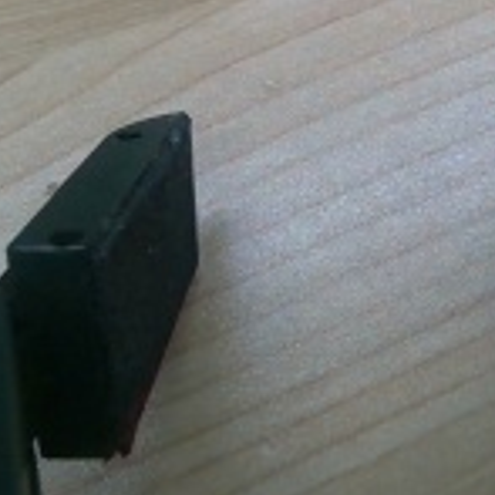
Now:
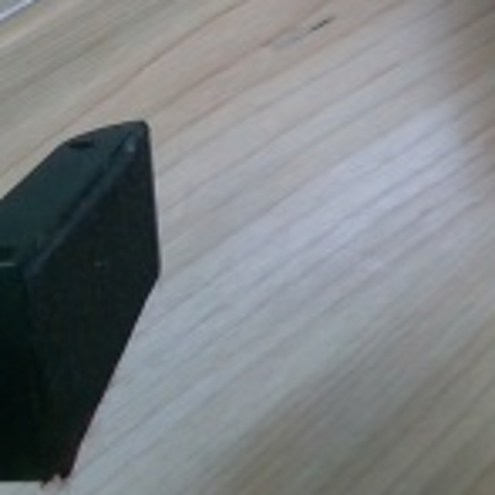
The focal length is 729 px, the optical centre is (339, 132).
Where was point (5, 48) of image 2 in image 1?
out of view
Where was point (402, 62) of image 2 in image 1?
out of view
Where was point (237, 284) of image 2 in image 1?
out of view
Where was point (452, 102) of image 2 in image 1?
out of view
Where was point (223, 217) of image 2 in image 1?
out of view
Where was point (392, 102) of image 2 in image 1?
out of view
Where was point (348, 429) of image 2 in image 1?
out of view
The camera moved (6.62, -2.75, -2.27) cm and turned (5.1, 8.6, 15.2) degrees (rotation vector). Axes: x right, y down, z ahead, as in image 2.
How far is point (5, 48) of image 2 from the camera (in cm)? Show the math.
In image 1: out of view, so can't triangulate
Estimated depth ≈ 18.0 cm
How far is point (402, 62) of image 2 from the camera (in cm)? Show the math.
In image 1: out of view, so can't triangulate
Estimated depth ≈ 17.6 cm
